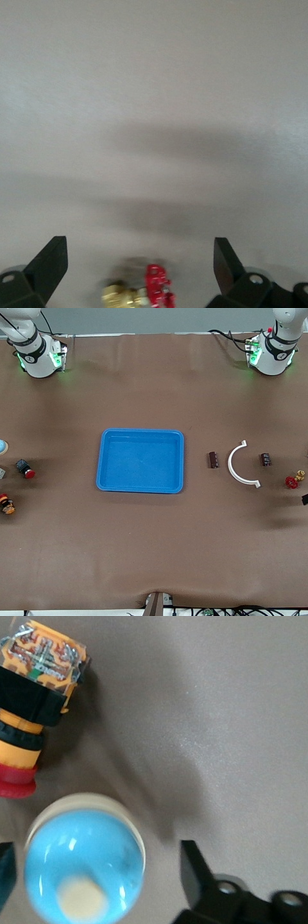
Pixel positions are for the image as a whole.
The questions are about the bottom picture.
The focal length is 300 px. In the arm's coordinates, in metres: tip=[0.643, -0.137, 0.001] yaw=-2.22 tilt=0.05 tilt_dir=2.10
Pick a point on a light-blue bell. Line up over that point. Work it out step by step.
Light-blue bell: pixel (84, 862)
Where the gripper would land: (97, 848)
Gap right in the picture ≈ -0.004 m
Gap up in the picture ≈ 0.010 m (as if seen from straight overhead; perspective puts the point's pixel below the landing spot)
Picture right, in the arm's axes = (cos(yaw), sin(yaw)) = (cos(-2.22), sin(-2.22)) = (-0.605, -0.797)
Picture up, in the arm's axes = (-sin(yaw), cos(yaw)) = (0.797, -0.605)
Move = gap right × picture right + gap up × picture up = -0.004 × (-0.605, -0.797) + 0.010 × (0.797, -0.605) = (0.010, -0.003) m
New position = tip + move = (0.643, -0.137) + (0.010, -0.003) = (0.653, -0.140) m
Distance to move = √(0.010² + (-0.003)²) = 0.010 m
Already lined up (within 0.02 m)? 0.010 < 0.02, so yes
